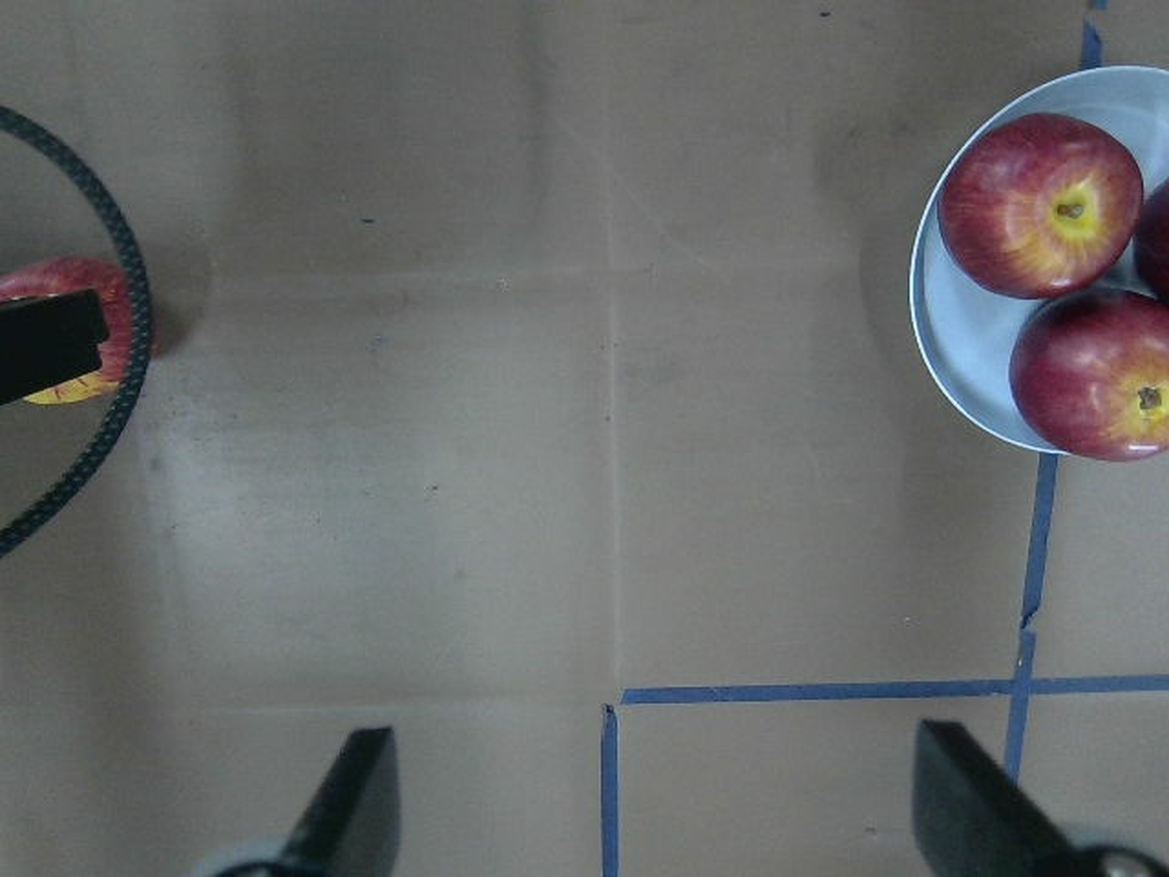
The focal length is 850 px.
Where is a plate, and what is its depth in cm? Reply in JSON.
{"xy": [968, 327], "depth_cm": 43.1}
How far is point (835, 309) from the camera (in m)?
0.43
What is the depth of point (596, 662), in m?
0.48
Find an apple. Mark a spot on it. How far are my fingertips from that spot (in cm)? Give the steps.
Where the fingertips would meet: pixel (651, 746), depth ~ 16.0 cm
Apple: pixel (1045, 192), depth ~ 35.1 cm
Ahead = object depth - fingertip depth = 35.1 - 16.0 = 19.1 cm
Right of the fingertips ~ 17.8 cm
Down from the fingertips ~ -16.1 cm
Total distance = sqrt(ahead**2 + right**2 + down**2) = sqrt(19.1**2 + 17.8**2 + (-16.1)**2) = 30.7 cm
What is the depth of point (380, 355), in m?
0.44
